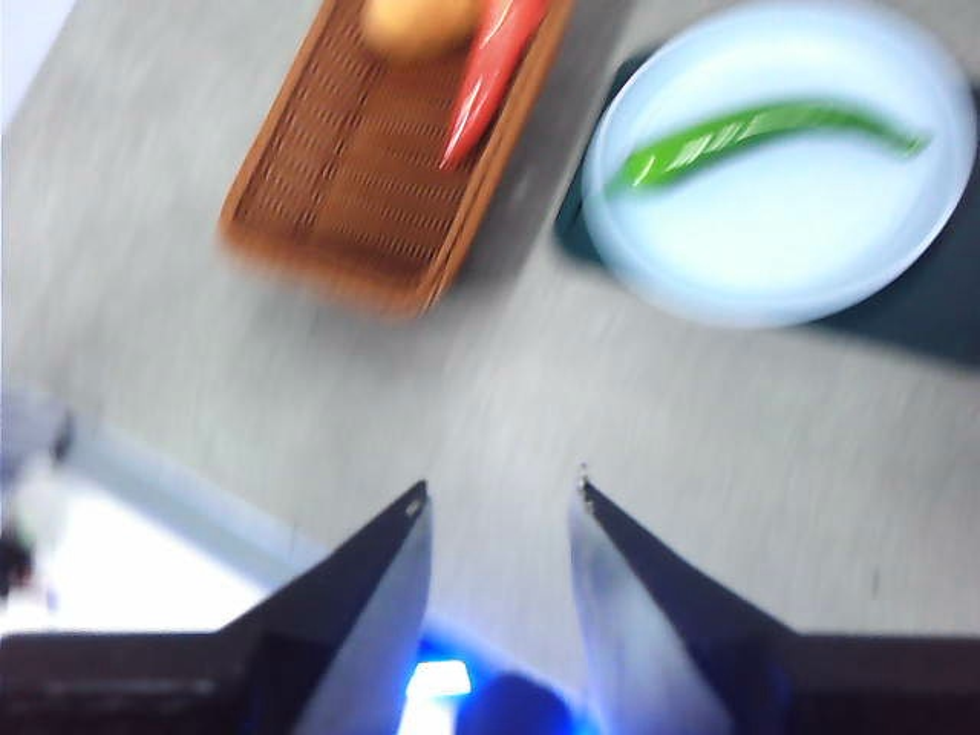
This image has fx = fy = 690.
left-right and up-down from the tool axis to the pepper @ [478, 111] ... Left 1.6 centimeters, up 6.4 centimeters.
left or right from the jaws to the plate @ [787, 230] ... Right.
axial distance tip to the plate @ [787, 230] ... 29.3 centimeters.
